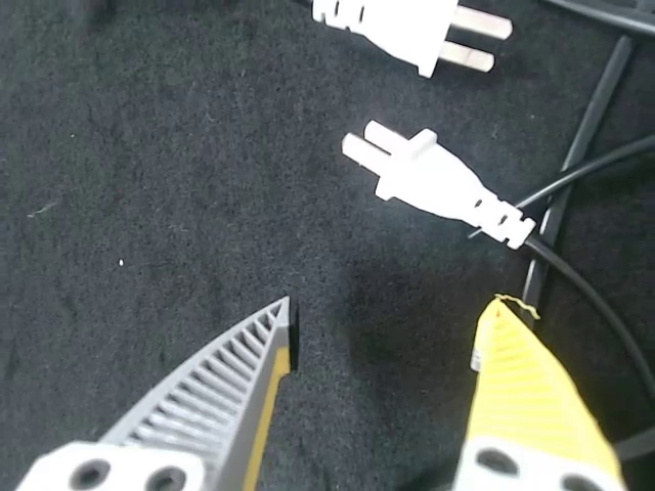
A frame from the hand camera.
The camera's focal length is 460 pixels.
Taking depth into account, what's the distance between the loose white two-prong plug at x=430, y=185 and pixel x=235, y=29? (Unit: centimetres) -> About 9.6 centimetres
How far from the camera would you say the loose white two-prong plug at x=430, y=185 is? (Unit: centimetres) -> About 12.1 centimetres
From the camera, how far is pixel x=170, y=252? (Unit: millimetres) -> About 167 millimetres
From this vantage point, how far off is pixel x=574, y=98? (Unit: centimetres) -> About 12.7 centimetres
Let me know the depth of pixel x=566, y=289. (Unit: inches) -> About 4.8 inches
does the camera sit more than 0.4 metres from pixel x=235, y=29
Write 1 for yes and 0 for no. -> 0
